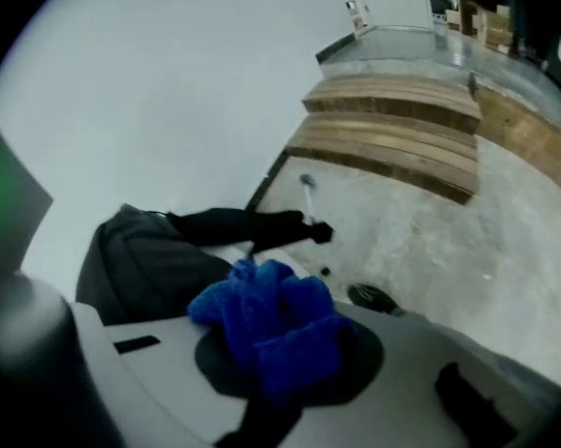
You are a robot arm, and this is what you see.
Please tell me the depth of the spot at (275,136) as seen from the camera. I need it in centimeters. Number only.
80.1

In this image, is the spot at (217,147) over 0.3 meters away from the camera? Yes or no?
Yes.

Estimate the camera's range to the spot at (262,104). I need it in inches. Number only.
26.2

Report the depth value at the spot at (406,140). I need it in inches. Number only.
17.8

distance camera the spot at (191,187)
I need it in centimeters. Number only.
66.2

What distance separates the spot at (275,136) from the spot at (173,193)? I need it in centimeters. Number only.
63.4

